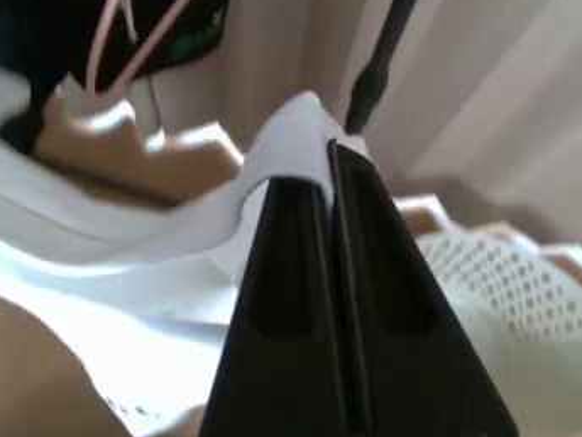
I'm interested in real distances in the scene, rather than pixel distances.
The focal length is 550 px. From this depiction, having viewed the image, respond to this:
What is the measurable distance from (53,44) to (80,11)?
0.048 metres

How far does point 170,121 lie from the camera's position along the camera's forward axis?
1.326 metres

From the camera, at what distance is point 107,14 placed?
1.958ft

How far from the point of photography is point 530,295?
113.7 cm

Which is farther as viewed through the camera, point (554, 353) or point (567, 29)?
point (554, 353)

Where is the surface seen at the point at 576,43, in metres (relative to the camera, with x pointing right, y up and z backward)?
(0.409, 0.251, -0.763)

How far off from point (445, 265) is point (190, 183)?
665mm

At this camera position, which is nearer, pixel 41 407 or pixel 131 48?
pixel 131 48

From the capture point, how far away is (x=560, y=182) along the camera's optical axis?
3.548 feet

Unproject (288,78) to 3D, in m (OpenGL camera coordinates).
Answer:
(-0.004, 0.280, -1.075)

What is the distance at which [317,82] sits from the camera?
1051mm

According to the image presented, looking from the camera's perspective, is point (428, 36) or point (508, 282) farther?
point (508, 282)

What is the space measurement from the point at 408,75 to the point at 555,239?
2.015ft

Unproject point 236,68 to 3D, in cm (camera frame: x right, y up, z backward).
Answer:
(-10.8, 29.9, -106.7)

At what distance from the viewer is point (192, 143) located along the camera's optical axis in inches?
56.22

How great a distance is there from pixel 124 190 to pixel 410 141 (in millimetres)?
728

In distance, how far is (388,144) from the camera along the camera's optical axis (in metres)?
1.200

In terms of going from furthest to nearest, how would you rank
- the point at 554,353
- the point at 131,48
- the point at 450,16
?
the point at 554,353 > the point at 450,16 > the point at 131,48

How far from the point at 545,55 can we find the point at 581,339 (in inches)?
22.14

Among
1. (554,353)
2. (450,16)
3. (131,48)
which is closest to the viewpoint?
(131,48)

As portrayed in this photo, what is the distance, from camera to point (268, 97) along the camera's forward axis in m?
1.149

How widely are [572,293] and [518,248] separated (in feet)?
0.415

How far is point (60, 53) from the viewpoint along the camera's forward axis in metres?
0.593
